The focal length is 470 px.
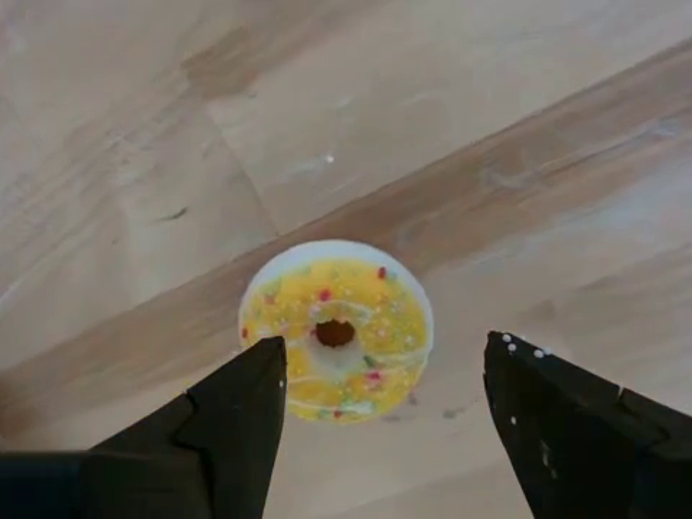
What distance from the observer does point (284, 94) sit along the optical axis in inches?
4.56

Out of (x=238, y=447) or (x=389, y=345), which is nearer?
(x=238, y=447)

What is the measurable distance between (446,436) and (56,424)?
0.453 ft

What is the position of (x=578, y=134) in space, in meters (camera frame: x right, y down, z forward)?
(0.057, -0.031, 0.115)

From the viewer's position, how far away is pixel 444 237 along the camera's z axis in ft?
0.418

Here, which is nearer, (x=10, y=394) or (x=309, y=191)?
(x=309, y=191)

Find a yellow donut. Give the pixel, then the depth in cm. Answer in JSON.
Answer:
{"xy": [335, 332], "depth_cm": 11.9}

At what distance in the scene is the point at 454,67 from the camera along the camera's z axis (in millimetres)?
111

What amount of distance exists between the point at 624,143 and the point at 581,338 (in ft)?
0.183

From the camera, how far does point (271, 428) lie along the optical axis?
0.090 m

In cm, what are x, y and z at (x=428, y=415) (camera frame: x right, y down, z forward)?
(2.7, 5.1, 15.2)

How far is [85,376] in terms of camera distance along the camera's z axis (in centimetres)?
15.5

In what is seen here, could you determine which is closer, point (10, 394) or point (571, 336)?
point (571, 336)

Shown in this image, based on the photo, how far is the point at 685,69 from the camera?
108 millimetres

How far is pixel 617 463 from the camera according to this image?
0.203ft

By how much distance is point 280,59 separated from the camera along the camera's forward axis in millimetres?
113

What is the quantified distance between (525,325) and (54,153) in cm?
14.1

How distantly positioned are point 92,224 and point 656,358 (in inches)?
6.67
